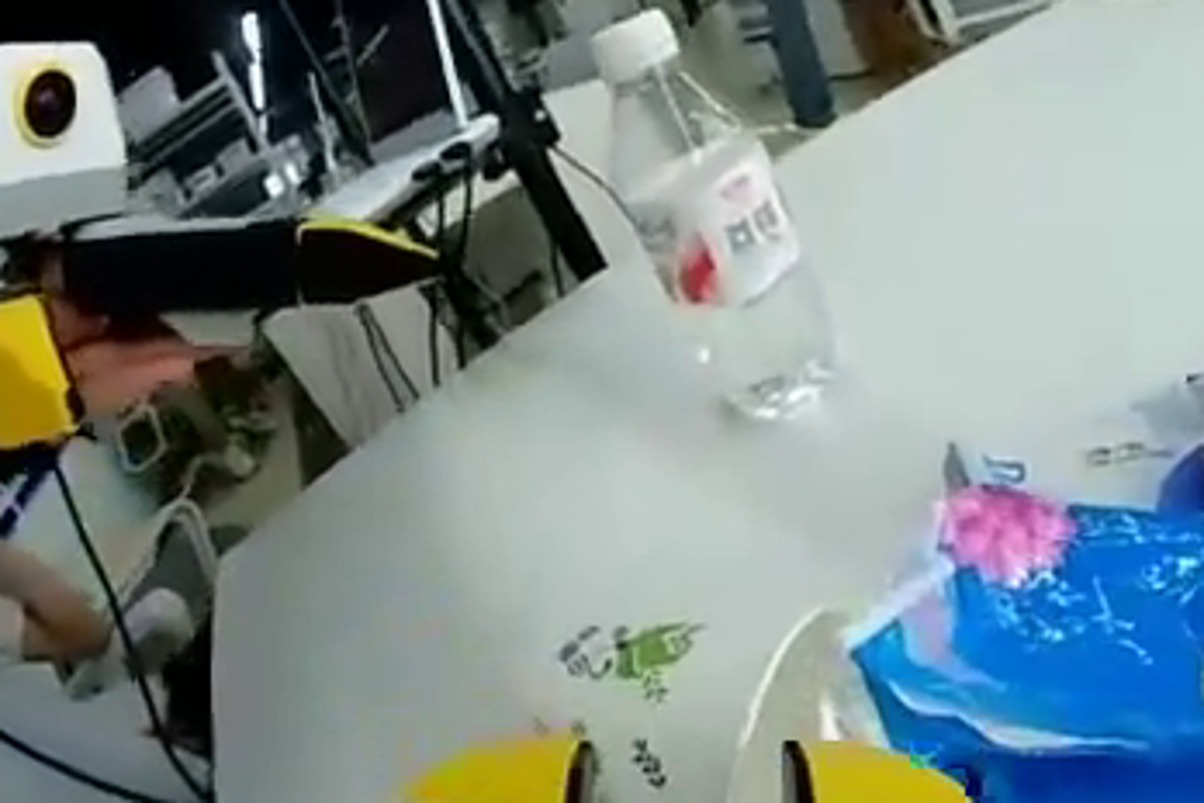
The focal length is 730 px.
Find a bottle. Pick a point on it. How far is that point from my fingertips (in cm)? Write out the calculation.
Where the fingertips would meet: at (733, 709), depth ≈ 12.8 cm
Bottle: at (690, 167), depth ≈ 25.4 cm
Forward = object depth - fingertip depth = 25.4 - 12.8 = 12.6 cm
Right of the fingertips ≈ -0.5 cm
Down from the fingertips ≈ -14.3 cm
Total distance = √(forward² + right² + down²) = √(12.6² + (-0.5)² + (-14.3)²) = 19.1 cm
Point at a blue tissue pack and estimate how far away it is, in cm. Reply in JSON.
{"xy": [1181, 704], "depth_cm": 11.1}
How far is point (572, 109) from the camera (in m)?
1.860
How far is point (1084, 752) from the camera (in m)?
0.113
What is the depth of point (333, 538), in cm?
40.7
